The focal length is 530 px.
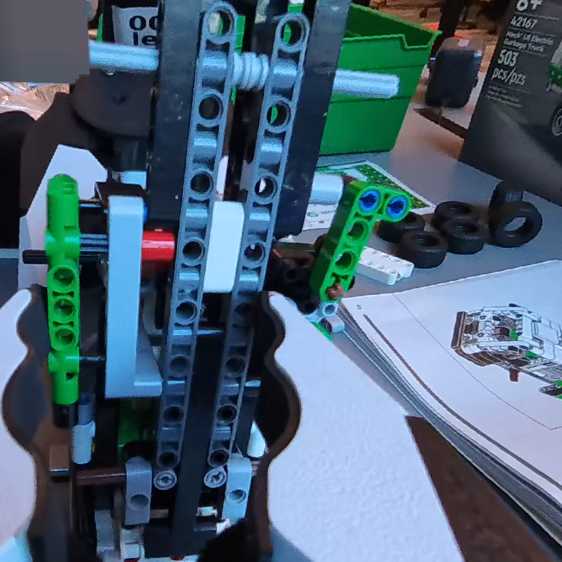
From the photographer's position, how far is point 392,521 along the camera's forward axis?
7.5cm

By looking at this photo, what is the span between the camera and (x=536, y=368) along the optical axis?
0.997 feet

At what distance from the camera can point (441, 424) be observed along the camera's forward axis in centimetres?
26.2

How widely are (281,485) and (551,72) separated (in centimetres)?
48.8

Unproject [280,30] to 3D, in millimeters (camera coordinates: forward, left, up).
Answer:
(120, 2, 50)

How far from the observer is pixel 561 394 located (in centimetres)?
28.5

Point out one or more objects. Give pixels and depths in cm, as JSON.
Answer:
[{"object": "upright lego model", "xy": [217, 266], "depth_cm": 12.9}]

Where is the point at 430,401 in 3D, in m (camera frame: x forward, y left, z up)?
(0.271, -0.067, -0.060)

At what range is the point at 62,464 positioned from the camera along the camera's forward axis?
0.537ft

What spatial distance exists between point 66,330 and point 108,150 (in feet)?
0.438

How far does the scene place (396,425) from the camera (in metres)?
0.094

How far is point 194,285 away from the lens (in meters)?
0.127

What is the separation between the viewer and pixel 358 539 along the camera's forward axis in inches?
2.79
